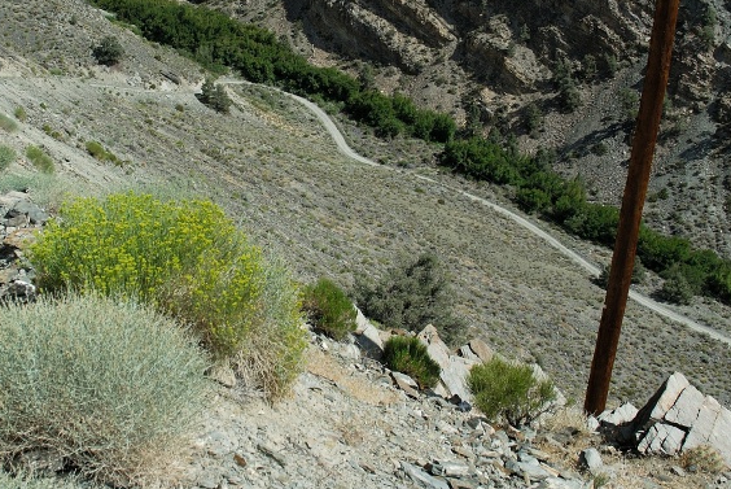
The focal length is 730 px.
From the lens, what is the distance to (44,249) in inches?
187

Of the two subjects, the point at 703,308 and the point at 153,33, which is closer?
the point at 703,308

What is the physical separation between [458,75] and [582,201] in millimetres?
14727

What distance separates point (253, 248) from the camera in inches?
223

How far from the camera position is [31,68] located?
91.3ft

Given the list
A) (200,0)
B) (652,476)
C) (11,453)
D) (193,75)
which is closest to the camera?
(11,453)

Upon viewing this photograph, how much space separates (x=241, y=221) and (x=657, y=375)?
43.0 ft

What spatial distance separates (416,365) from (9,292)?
4160 millimetres

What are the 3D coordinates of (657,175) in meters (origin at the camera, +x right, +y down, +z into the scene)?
(15.94, -3.89, 42.44)

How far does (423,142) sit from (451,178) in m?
4.68

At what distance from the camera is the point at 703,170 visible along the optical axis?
137 feet

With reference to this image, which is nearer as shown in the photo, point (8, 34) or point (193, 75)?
point (8, 34)

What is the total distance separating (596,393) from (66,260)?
6163mm

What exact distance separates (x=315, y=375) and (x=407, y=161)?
35845 mm

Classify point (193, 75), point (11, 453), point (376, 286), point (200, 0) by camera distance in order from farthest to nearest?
point (200, 0) > point (193, 75) > point (376, 286) > point (11, 453)

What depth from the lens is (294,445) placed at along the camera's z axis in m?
4.77

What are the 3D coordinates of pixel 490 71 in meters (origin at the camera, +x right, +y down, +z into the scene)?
(8.20, -11.58, 49.48)

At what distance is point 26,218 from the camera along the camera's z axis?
678 centimetres

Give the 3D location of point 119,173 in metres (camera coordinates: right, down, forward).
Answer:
(-6.36, -1.84, 18.15)

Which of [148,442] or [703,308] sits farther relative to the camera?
[703,308]

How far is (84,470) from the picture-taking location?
3.40m

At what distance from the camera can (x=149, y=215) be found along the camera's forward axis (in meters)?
5.26

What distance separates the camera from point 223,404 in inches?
189
